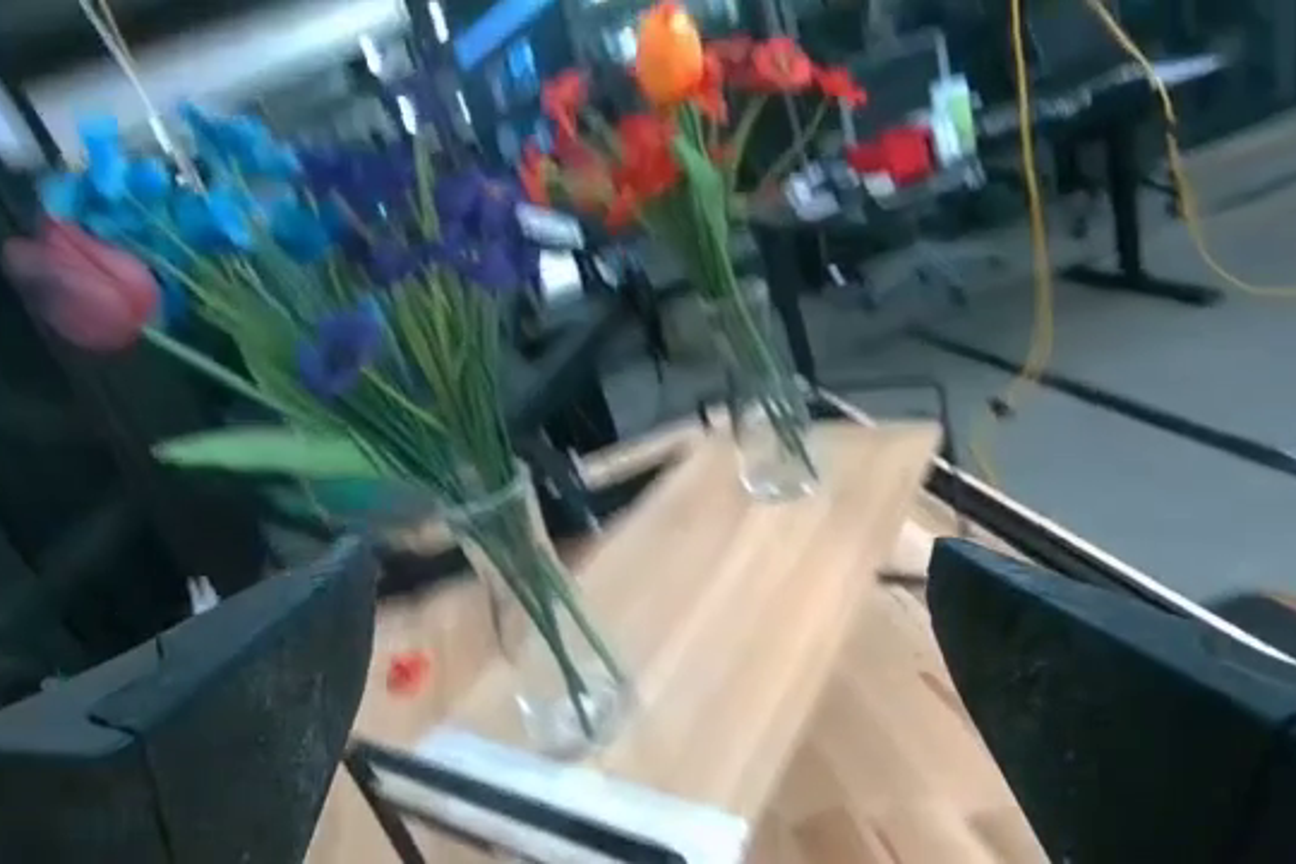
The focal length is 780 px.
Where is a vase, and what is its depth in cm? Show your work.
Location: (570, 682)
Edge pixels: (495, 631), (580, 600)
Apparent size = √((580 - 495)² + (631 - 600)²) = 90 px
Actual size ≈ 4.5 cm
Depth = focal length · actual size / apparent size = 780 · 4.5 / 90 = 39.0 cm
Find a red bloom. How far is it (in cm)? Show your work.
Location: (90, 279)
Edge pixels: (53, 330), (100, 240)
Apparent size = √((100 - 53)² + (330 - 240)²) = 102 px
Actual size ≈ 3.5 cm
Depth = focal length · actual size / apparent size = 780 · 3.5 / 102 = 26.8 cm
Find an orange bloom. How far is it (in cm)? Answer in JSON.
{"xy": [670, 56], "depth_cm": 39.7}
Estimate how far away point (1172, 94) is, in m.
2.70
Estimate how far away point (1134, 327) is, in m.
2.74
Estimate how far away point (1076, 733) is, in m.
0.08
